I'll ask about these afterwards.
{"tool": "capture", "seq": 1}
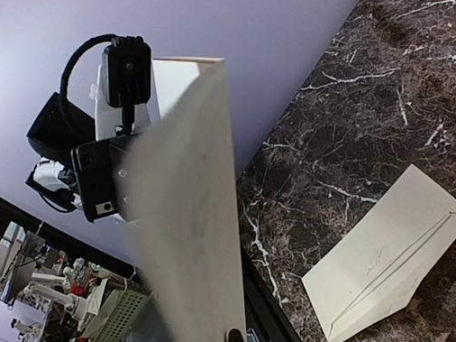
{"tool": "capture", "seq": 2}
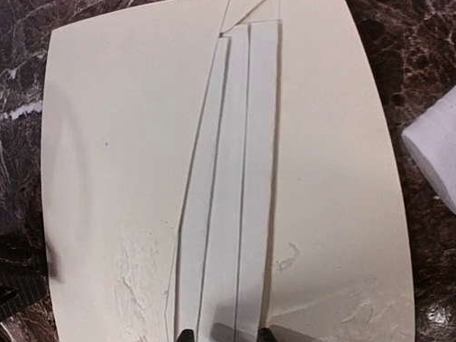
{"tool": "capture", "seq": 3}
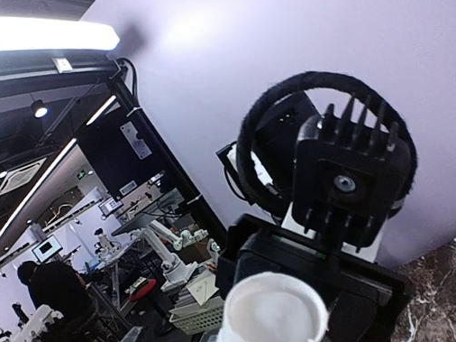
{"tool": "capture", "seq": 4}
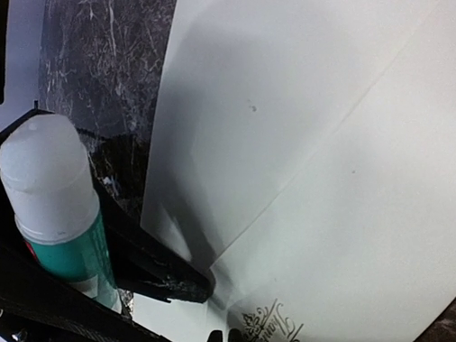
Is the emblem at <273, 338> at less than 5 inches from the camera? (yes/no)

Yes.

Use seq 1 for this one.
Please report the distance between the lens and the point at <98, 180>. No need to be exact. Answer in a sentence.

The camera is 9 inches from the point at <98, 180>.

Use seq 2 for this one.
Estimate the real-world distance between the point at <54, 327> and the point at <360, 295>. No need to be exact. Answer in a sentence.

I get 7 inches.

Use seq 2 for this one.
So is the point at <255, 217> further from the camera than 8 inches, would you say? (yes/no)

No.

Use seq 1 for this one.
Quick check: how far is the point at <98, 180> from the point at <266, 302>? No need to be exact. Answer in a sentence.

I'd say 13 inches.

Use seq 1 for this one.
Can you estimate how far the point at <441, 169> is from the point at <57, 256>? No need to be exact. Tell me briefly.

approx 40 inches

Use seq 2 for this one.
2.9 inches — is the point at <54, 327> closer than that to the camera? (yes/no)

No.

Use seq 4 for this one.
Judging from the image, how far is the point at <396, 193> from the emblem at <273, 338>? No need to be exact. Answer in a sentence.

The distance is about 2 inches.

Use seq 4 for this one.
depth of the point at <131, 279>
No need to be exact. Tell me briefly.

4 inches.

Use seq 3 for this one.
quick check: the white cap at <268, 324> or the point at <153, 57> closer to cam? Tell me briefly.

The white cap at <268, 324>, by the look of it.

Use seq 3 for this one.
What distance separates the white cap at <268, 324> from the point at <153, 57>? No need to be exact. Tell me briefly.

roughly 27 inches

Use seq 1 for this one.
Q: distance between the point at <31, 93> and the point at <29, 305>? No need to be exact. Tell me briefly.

Best guess: 152 inches.

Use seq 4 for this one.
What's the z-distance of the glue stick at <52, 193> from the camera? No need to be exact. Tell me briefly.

Looks like 2 inches.

